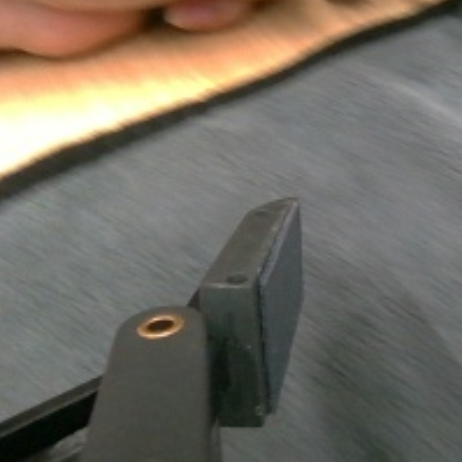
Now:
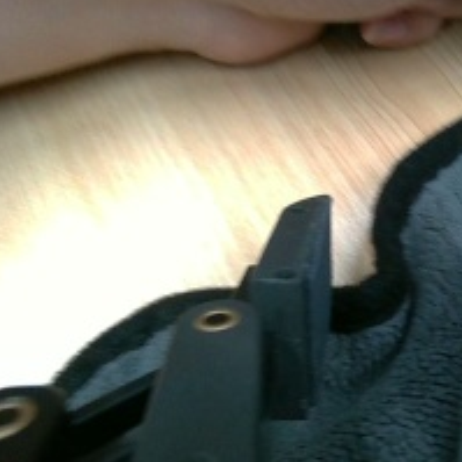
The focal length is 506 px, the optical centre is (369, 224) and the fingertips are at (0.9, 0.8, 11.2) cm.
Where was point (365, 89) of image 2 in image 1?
[182, 68]
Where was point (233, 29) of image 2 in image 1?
[42, 23]
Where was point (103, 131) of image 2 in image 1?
out of view
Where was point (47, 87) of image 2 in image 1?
out of view
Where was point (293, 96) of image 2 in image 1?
[117, 80]
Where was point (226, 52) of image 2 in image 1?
[45, 46]
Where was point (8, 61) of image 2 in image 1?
out of view
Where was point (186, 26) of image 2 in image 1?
out of view
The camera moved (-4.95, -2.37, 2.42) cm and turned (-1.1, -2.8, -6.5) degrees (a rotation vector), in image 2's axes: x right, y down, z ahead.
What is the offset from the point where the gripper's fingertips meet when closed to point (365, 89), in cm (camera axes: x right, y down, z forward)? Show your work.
Match in image 1: (182, 68)
Lens distortion: small
Corrected for the turn = (182, 68) rotated by (1.1, 2.8, 6.5) degrees = (228, 41)
Shift in x = 228 - 365 = -137 px
Pixels from centre = 228 - 369 = -141 px
Depth = (focal length * move right - pixels from centre * move ahead) / shift = (506 * (-4.95) - (-141) * 2.42) / (-137) = (-2504.7 - (-341.22)) / (-137) = -2163.48 / (-137) = 15.8 cm
Right of the camera = (x - centre x) * depth / focal length = (365 - 369) * 15.8 / 506 = -0.1 cm
Down from the camera = (y - centre y) * depth / focal length = (89 - 224) * 15.8 / 506 = -4.2 cm
Offset = (right, down, depth) - fingertips = (-0.1, -4.2, 15.8) - (0.9, 0.8, 11.2) = (-1.0, -5.0, 4.6) cm
Between the fingers? no
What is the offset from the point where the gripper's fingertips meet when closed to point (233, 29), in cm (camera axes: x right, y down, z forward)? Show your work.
Match in image 1: (42, 23)
Lens distortion: small
Corrected for the turn = (42, 23) rotated by (1.1, 2.8, 6.5) degrees = (98, -16)
Shift in x = 98 - 233 = -135 px
Pixels from centre = 98 - 369 = -271 px
Depth = (focal length * move right - pixels from centre * move ahead) / shift = (506 * (-4.95) - (-271) * 2.42) / (-135) = (-2504.7 - (-655.82)) / (-135) = -1848.88 / (-135) = 13.7 cm
Right of the camera = (x - centre x) * depth / focal length = (233 - 369) * 13.7 / 506 = -3.7 cm
Down from the camera = (y - centre y) * depth / focal length = (29 - 224) * 13.7 / 506 = -5.3 cm
Offset = (right, down, depth) - fingertips = (-3.7, -5.3, 13.7) - (0.9, 0.8, 11.2) = (-4.6, -6.1, 2.5) cm
Between the fingers? no
